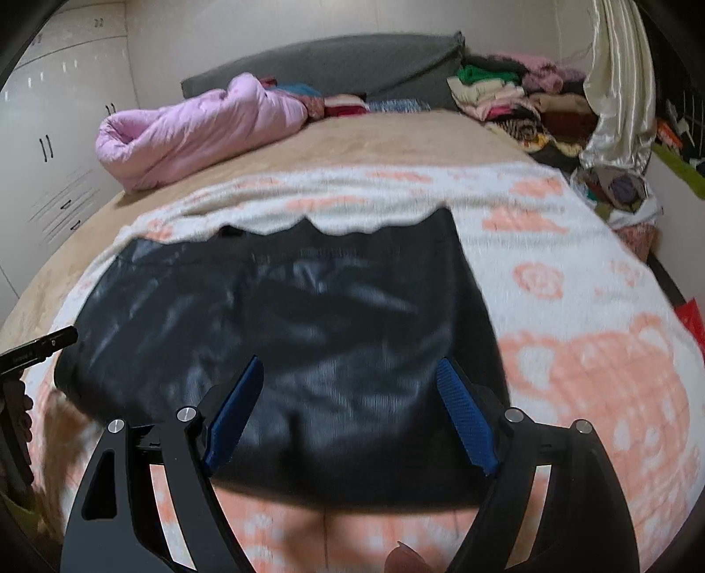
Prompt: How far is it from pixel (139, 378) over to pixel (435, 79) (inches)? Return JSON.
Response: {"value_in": 78.8}

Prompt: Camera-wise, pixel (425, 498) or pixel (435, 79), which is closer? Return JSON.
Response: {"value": "pixel (425, 498)"}

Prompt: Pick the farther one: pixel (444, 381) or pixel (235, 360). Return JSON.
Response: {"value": "pixel (235, 360)"}

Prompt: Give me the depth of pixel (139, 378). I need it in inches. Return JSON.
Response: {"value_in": 6.5}

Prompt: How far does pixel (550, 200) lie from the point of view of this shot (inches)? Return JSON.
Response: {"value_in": 14.8}

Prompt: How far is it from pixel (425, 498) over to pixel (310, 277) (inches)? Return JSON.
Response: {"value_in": 7.4}

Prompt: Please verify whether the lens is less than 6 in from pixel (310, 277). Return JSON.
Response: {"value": false}

